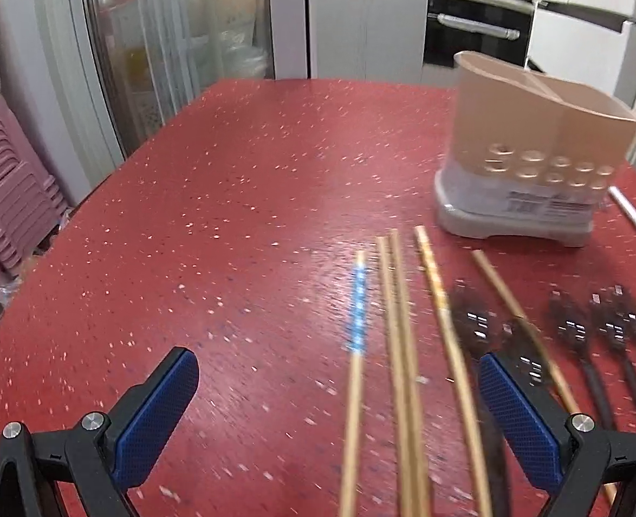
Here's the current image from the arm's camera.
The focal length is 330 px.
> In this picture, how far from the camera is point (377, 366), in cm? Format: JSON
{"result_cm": 18.5}
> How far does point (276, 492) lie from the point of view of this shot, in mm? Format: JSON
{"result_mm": 137}
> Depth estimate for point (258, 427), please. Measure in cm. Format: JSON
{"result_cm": 16.3}
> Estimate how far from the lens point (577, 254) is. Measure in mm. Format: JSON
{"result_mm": 233}
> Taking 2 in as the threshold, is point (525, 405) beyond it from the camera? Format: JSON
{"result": true}
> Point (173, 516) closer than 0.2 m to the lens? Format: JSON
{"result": true}
